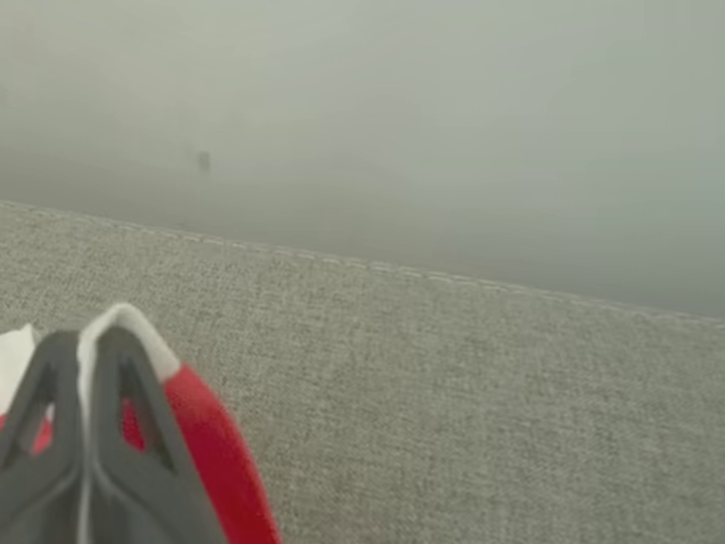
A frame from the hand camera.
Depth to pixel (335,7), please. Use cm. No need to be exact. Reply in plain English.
Roughly 27 centimeters from the viewpoint.
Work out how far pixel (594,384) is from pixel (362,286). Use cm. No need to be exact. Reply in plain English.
My estimate is 5 centimeters.
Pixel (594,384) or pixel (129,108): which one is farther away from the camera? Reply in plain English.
It's pixel (129,108).
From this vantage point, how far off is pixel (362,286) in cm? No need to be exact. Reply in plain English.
It's about 17 centimeters away.
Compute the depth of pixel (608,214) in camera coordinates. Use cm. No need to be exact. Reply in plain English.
Its depth is about 33 centimeters.
